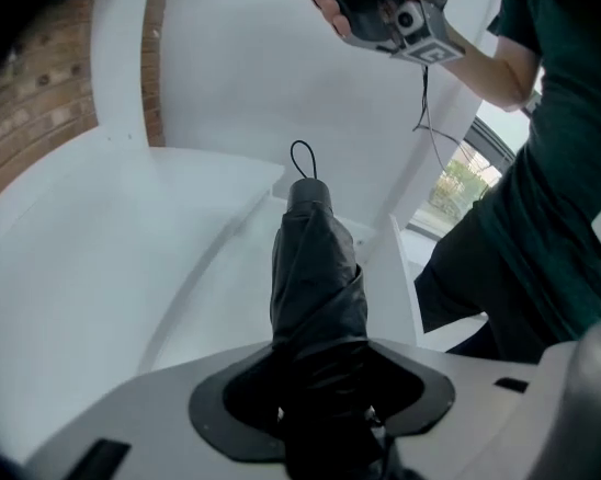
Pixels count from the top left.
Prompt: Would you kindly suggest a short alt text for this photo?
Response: Wrist-camera view of an indoor scene

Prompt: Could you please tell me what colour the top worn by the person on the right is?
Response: The person's top is dark green.

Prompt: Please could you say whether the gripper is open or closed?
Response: Closed around an object

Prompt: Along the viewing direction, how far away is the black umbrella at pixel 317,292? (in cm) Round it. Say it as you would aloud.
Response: Nine centimetres.

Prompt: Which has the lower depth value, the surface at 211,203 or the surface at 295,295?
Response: The surface at 295,295.

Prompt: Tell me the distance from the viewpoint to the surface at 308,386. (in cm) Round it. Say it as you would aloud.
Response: Seven centimetres.

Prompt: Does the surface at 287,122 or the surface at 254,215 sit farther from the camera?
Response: The surface at 287,122.

